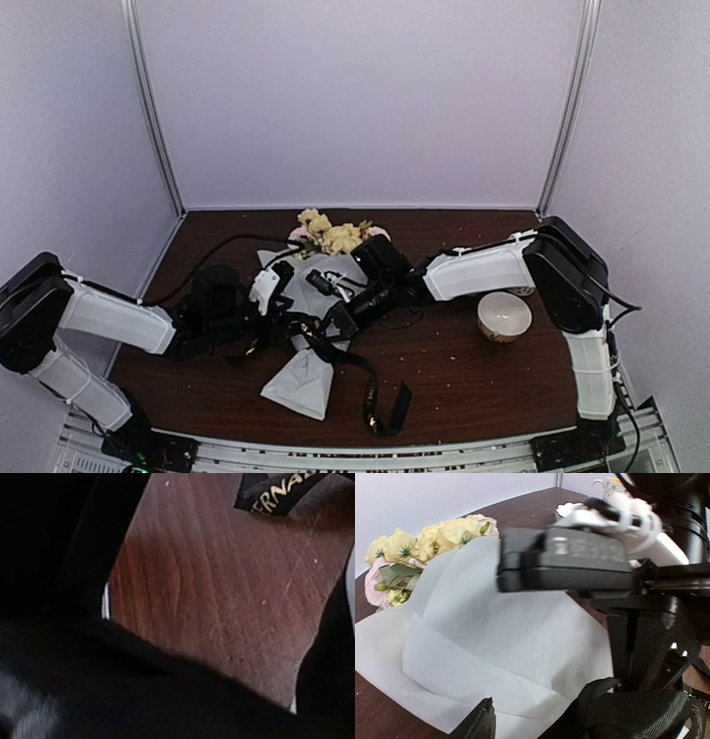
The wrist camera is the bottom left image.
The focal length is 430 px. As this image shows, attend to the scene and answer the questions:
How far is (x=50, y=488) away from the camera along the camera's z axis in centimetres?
10.0

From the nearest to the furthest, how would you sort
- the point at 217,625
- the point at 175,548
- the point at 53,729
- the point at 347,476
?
1. the point at 53,729
2. the point at 347,476
3. the point at 217,625
4. the point at 175,548

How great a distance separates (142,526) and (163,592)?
0.081 m

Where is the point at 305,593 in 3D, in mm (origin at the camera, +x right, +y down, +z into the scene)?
(57, -5, 183)

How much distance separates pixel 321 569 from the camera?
7.01 inches

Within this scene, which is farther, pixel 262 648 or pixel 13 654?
pixel 262 648

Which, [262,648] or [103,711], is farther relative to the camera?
[262,648]

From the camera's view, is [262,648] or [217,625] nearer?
[262,648]

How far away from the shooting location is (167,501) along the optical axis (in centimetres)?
31.9

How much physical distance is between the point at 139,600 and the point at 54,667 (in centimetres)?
25.7

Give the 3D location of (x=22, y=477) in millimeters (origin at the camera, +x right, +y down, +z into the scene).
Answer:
(-37, -29, 92)

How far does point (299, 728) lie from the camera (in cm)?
6.3

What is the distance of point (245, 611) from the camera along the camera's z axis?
215 mm

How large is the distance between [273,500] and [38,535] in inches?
5.33

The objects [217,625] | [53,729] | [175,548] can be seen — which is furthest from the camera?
[175,548]

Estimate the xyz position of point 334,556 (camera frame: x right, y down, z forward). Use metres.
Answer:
(0.067, -0.022, 0.174)

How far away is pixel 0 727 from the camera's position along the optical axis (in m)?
0.061

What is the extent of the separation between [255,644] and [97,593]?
0.102 m

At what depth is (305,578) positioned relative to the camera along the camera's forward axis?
186 millimetres

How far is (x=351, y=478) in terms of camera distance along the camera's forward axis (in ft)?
0.567

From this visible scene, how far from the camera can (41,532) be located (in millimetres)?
103

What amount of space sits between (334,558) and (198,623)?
9.7 centimetres
